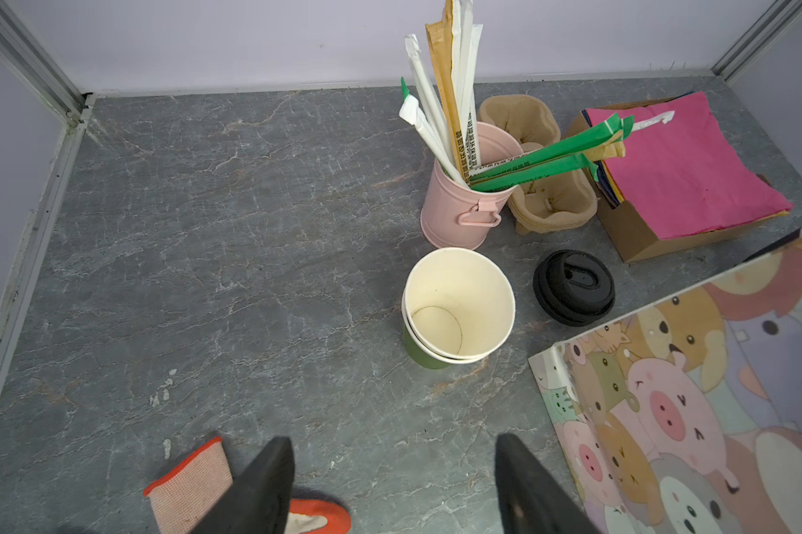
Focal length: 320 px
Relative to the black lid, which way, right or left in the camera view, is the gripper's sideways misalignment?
Left.
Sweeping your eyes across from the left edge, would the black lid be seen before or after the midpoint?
After.
